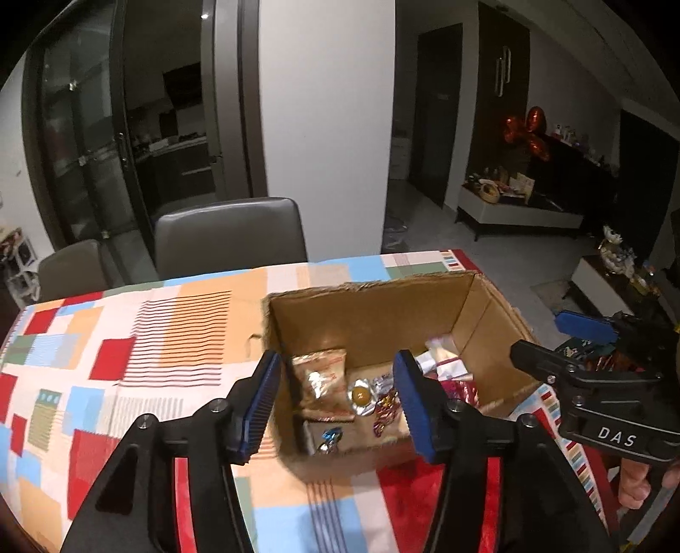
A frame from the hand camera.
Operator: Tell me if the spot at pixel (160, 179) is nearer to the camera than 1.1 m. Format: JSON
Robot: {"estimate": false}
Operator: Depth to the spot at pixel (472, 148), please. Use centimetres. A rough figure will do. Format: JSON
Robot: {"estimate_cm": 188}
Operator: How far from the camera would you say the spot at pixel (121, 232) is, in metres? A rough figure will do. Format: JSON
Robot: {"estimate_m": 1.16}
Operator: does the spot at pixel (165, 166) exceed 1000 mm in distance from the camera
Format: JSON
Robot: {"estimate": true}
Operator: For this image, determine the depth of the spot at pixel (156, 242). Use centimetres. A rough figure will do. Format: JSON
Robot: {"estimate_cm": 52}
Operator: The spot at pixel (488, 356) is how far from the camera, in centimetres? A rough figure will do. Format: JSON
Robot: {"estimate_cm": 26}
